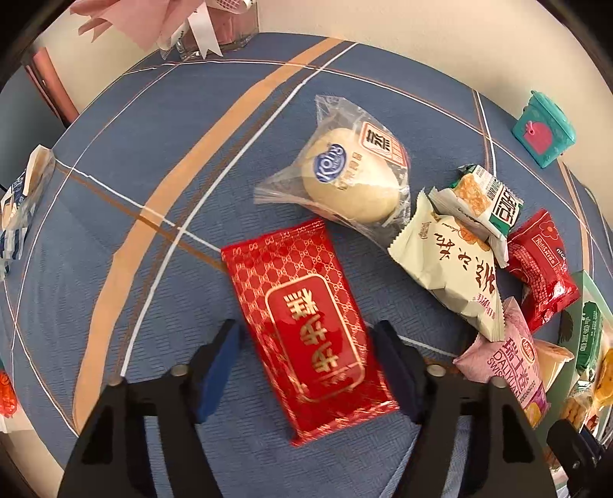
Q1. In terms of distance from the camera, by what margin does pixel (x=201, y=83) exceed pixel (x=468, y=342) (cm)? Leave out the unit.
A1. 6.7

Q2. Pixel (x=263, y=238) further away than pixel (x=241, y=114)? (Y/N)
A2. N

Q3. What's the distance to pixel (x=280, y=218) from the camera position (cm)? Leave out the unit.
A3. 11.6

